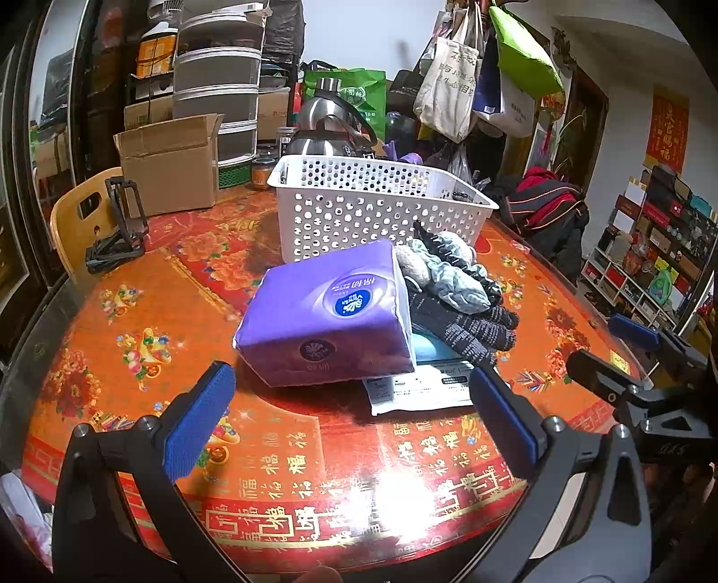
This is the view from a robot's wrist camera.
For this image, determine the depth of the surface at x=549, y=103. Tell me briefly.
I'd estimate 56.6 in.
For this image, determine the depth of the surface at x=310, y=275. Tell me briefly.
I'd estimate 8.3 in.
For this image, determine the depth of the surface at x=501, y=333. Tell me briefly.
I'd estimate 8.9 in.
For this image, determine the depth of the surface at x=390, y=48. Tell me briefly.
I'd estimate 44.6 in.
For this image, determine the depth of the surface at x=362, y=127. Tell me briefly.
I'd estimate 21.1 in.
